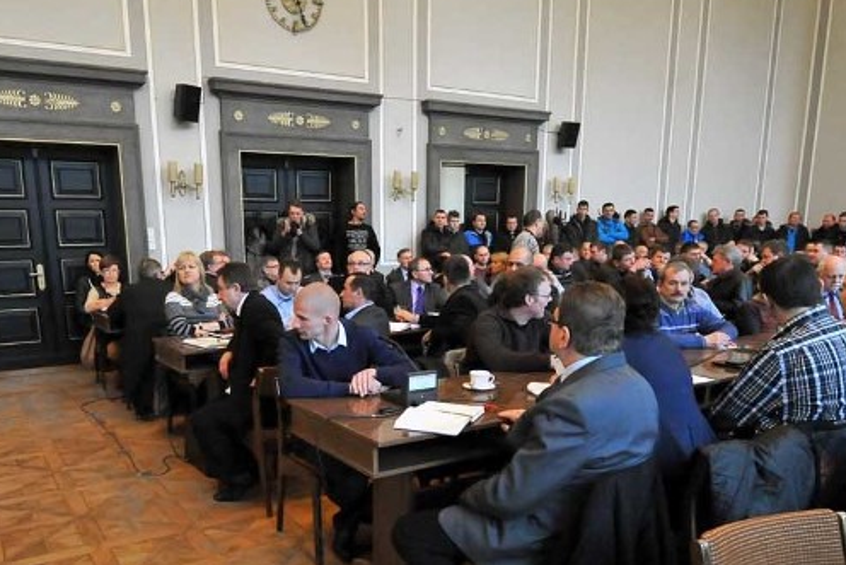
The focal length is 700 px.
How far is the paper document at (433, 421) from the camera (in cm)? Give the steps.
Edge pixels: (399, 415), (477, 421)
Physical span ≈ 27.8 cm
Apparent span = √((477 − 399)² + (421 − 415)²) = 78 px
Depth = focal length × physical span ÷ apparent span = 700 × 27.8 ÷ 78 = 249.5 cm
